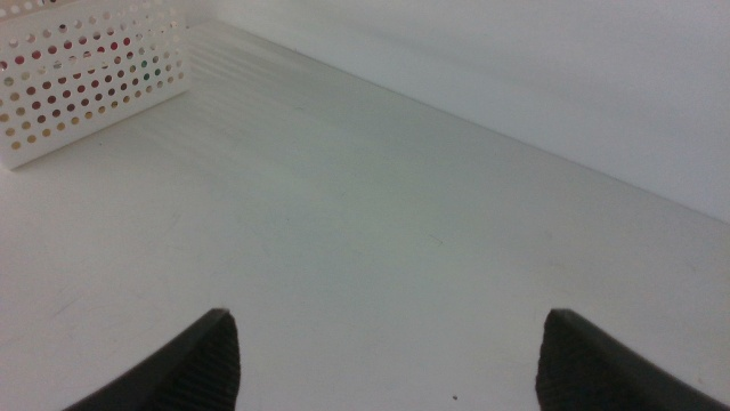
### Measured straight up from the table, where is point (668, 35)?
approximately 15.6 centimetres

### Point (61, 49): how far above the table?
approximately 11.1 centimetres

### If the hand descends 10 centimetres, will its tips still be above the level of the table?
yes

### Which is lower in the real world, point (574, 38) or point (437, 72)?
point (437, 72)

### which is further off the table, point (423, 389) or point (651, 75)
point (651, 75)

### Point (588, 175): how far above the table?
approximately 0.0 centimetres

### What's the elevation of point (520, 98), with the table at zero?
approximately 4.8 centimetres

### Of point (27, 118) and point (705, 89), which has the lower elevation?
point (27, 118)

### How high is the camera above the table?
approximately 34.2 centimetres

